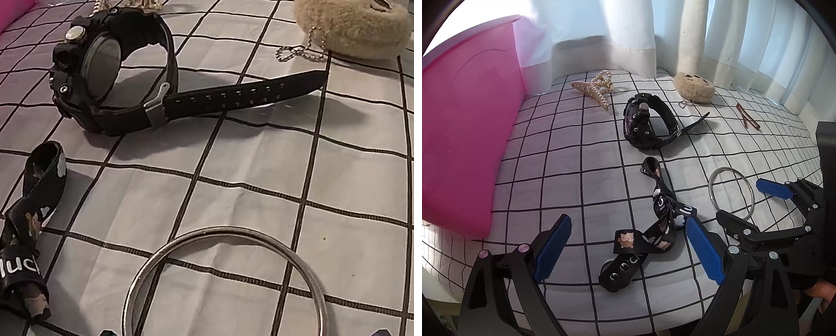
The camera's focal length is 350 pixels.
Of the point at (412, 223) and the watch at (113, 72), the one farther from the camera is the watch at (113, 72).
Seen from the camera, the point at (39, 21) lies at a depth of 12.1 in.
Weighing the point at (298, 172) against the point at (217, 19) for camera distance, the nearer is the point at (298, 172).
